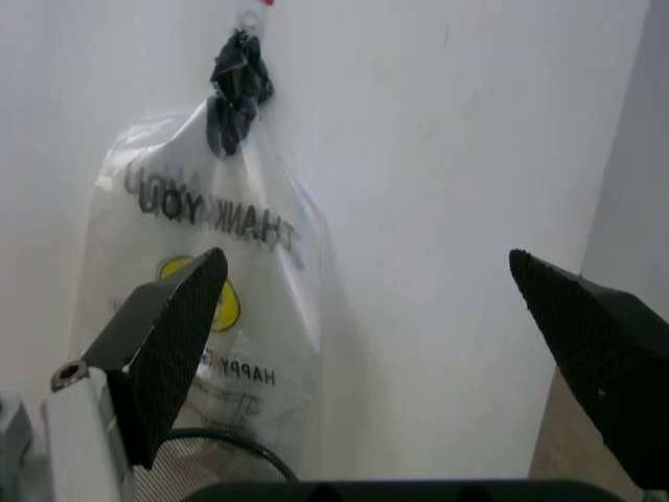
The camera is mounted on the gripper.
The surface at (95,47) appears at a camera distance of 0.469 meters.
Depth-wise, of the surface at (218,461) and the surface at (441,413), the nearer is the surface at (218,461).
A string stretched from the surface at (95,47) to the surface at (441,413) would measure 0.630 meters.
The surface at (229,233) is at a depth of 0.426 meters.
The estimated depth of the surface at (255,147) from the camera is 0.424 meters.
The range from the camera to the surface at (462,313) is 0.475 meters.
From the viewpoint of this photo, the surface at (508,406) is 0.485 meters away.
Between the surface at (255,147) and the surface at (229,233), the distance is 0.087 meters.
